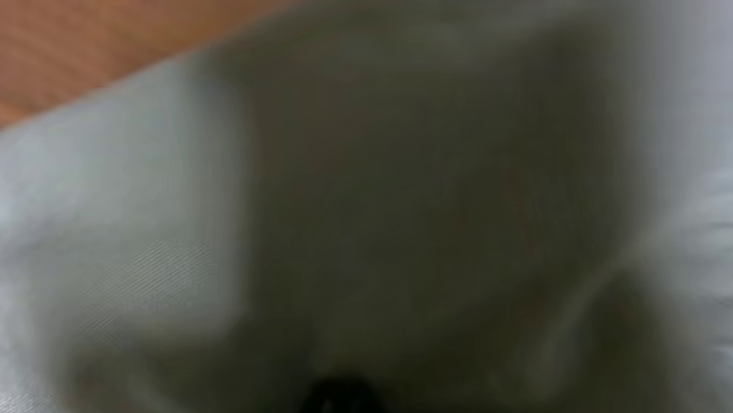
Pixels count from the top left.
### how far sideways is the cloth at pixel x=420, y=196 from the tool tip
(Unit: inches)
Best guess: 0.7 in right.

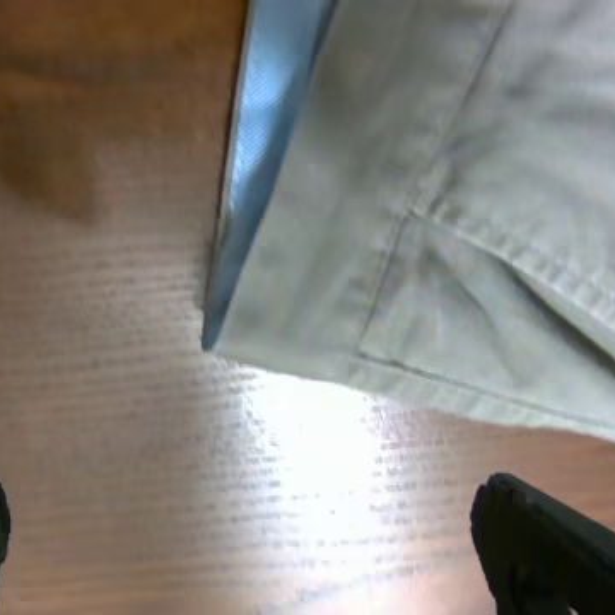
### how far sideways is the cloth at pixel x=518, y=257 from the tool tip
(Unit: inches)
Best guess: 3.1 in right.

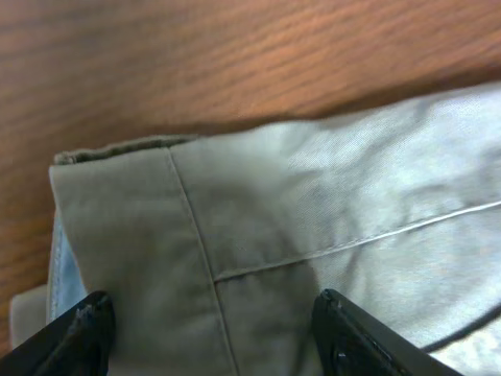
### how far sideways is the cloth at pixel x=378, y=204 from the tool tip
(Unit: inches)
Best guess: 2.4 in right.

